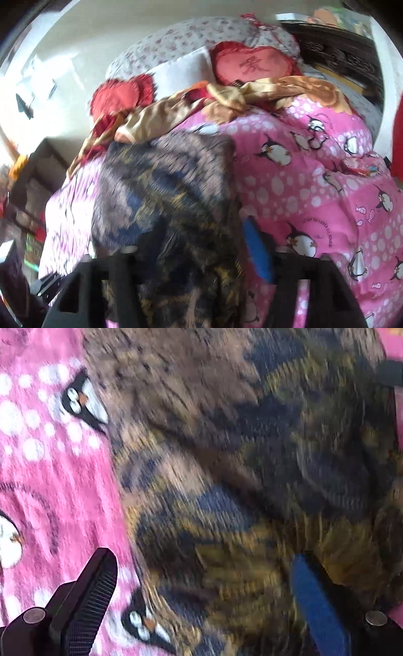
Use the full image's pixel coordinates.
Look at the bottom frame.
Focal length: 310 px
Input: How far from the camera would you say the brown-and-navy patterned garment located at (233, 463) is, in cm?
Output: 14.7 cm
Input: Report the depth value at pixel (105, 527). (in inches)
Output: 6.7 in
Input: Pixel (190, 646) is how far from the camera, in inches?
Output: 4.8 in
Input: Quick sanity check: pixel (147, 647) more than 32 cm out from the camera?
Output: No
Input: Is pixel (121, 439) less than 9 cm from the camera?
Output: No
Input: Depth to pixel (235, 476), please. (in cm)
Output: 14.4 cm
